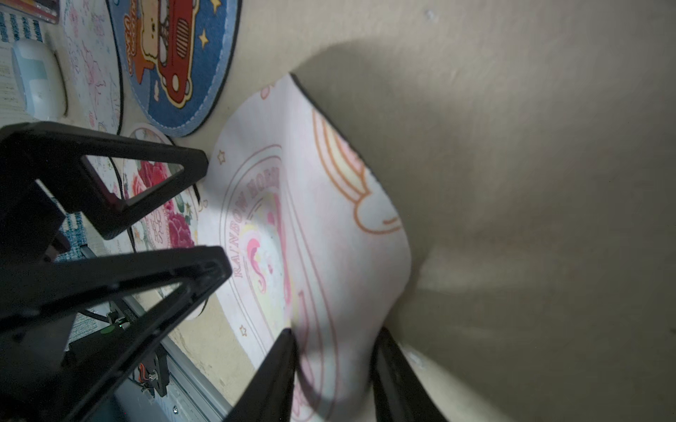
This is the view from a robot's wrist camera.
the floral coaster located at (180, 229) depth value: 205 mm
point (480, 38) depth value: 68 mm
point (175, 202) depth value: 201 mm
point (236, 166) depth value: 145 mm
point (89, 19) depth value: 240 mm
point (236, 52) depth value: 129 mm
